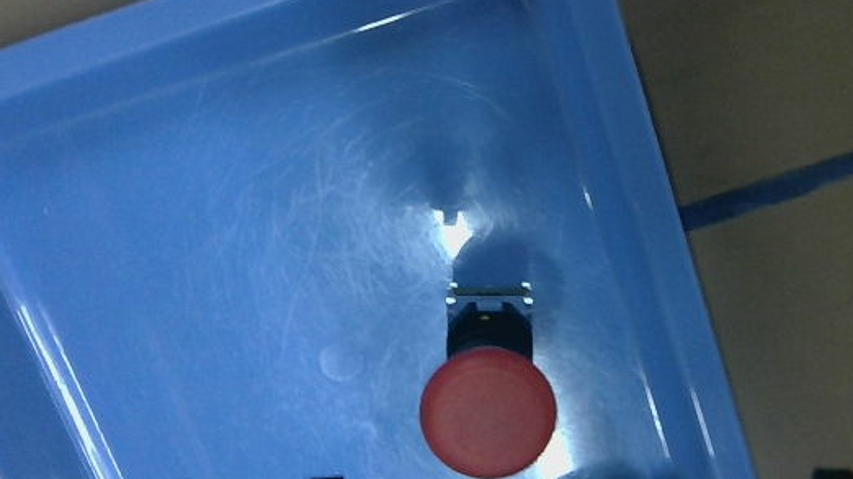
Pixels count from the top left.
Please check if the red cap's width goes beyond 2 cm. Answer in JSON. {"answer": true}
